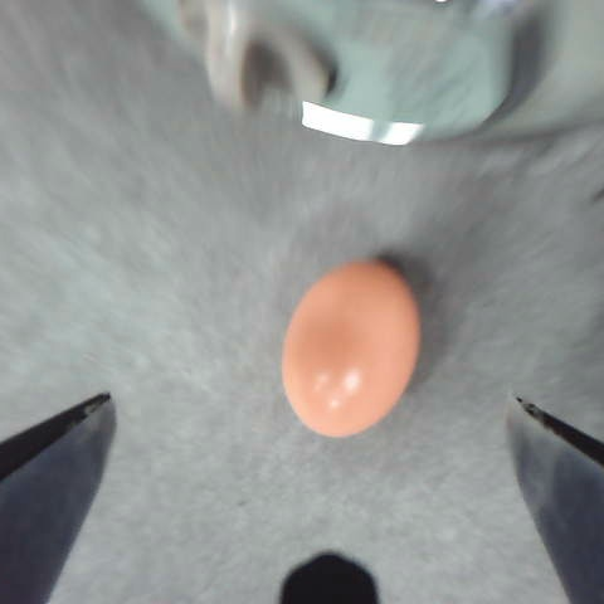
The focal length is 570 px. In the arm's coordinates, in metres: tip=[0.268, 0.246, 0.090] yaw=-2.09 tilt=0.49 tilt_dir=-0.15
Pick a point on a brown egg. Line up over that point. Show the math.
Brown egg: at (352, 339)
Where the gripper would land: (346, 395)
Error right in the picture ≈ 0.003 m
Error up in the picture ≈ 0.018 m
Picture right, in the arm's axes = (cos(yaw), sin(yaw)) = (cos(-2.09), sin(-2.09)) = (-0.496, -0.868)
Picture up, in the arm's axes = (-sin(yaw), cos(yaw)) = (0.868, -0.496)
Move = error right × picture right + error up × picture up = 0.003 × (-0.496, -0.868) + 0.018 × (0.868, -0.496) = (0.014, -0.012) m
Goal = tip + move = (0.268, 0.246) + (0.014, -0.012) = (0.282, 0.234) m
Length of the move = √(0.014² + (-0.012)²) = 0.018 m
Lined up before moving (within 0.02 m)? 0.018 < 0.02, so yes
